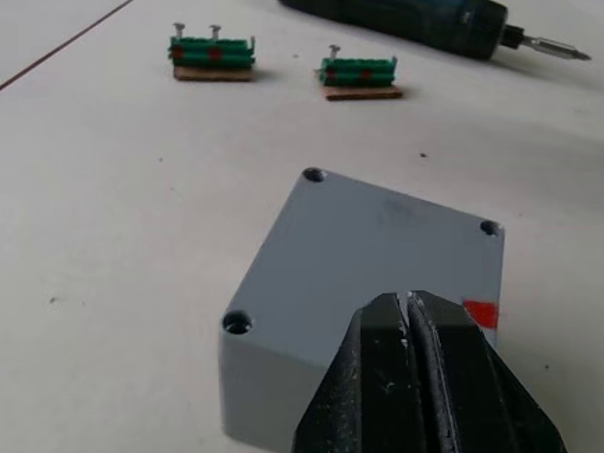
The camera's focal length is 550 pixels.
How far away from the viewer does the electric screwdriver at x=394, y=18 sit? Maybe 386 mm.
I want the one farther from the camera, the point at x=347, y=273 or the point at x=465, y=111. The more distant is the point at x=465, y=111.
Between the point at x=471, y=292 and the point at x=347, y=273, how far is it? Roughly 38 mm in a straight line.
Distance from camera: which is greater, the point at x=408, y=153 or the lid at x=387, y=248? The point at x=408, y=153 is the more distant one.
